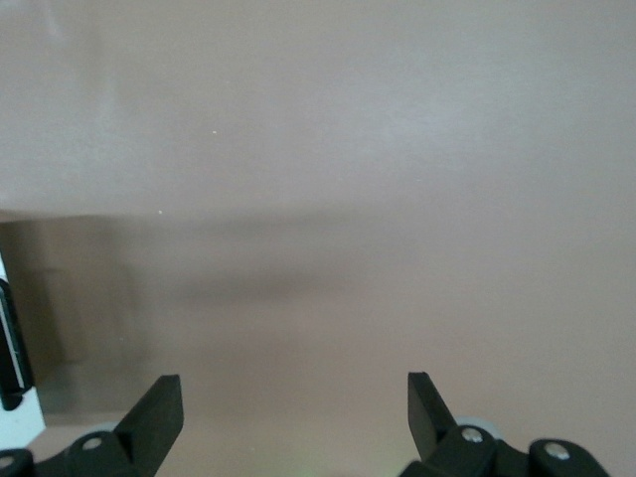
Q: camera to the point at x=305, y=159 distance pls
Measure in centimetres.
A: 56.9 cm
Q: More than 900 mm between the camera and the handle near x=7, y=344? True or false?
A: false
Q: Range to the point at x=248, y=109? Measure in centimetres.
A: 56.3 cm
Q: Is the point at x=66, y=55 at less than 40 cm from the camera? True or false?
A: false
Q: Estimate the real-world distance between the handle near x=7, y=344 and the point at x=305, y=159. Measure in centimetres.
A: 47.4 cm
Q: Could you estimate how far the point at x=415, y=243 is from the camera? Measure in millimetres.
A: 578 mm
